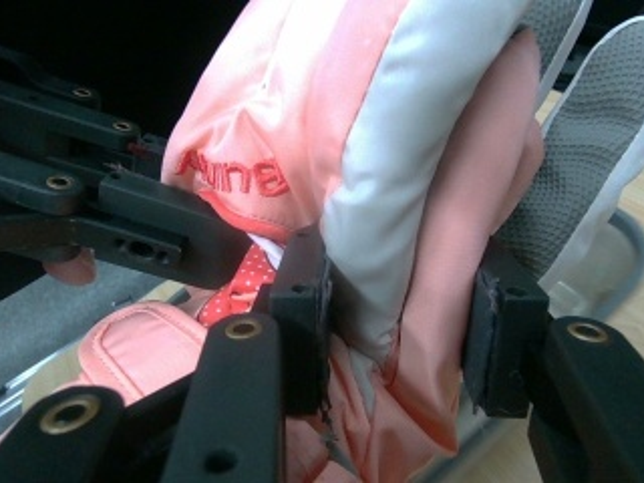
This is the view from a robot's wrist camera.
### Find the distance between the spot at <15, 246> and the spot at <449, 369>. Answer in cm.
8.5 cm.

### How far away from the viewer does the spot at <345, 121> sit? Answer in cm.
7.6 cm.

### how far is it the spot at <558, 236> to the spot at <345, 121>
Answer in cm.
5.6 cm.

